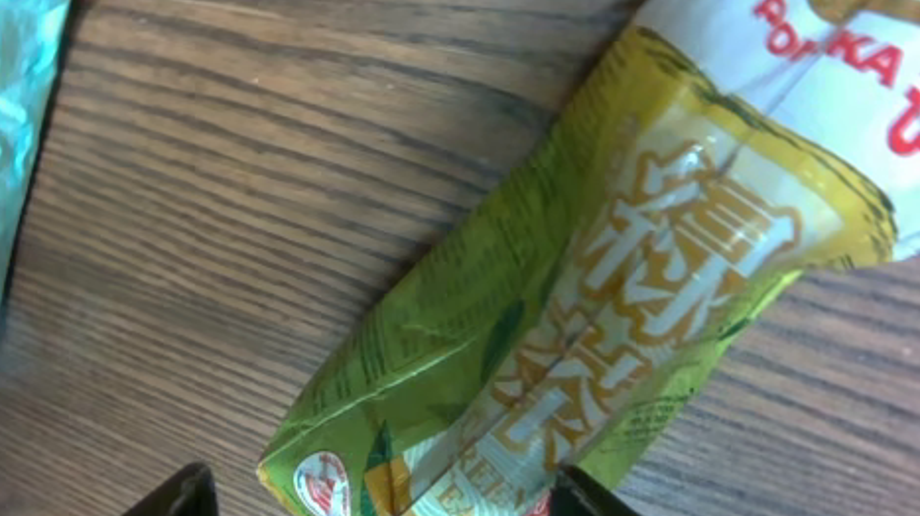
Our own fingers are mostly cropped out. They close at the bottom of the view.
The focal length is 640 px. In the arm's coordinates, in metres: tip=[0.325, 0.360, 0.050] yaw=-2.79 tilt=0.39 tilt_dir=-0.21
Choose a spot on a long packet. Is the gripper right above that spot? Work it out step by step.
Long packet: pixel (753, 158)
Going straight down, the gripper lands at: (407, 451)
Gap right in the image ≈ 0.047 m
Gap up in the image ≈ 0.051 m
Image right, in the arm's axes = (cos(yaw), sin(yaw)) = (cos(-2.79), sin(-2.79)) = (-0.939, -0.344)
Image up, in the arm's axes = (-sin(yaw), cos(yaw)) = (0.344, -0.939)
Move = gap right · image right + gap up · image up = 0.047 · (-0.939, -0.344) + 0.051 · (0.344, -0.939) = (-0.027, -0.064) m
Goal = tip + move = (0.325, 0.360) + (-0.027, -0.064) = (0.298, 0.296) m
Length of the move = √((-0.027)² + (-0.064)²) = 0.069 m
Lined up (within 0.02 m)? 0.069 ≥ 0.02, so no
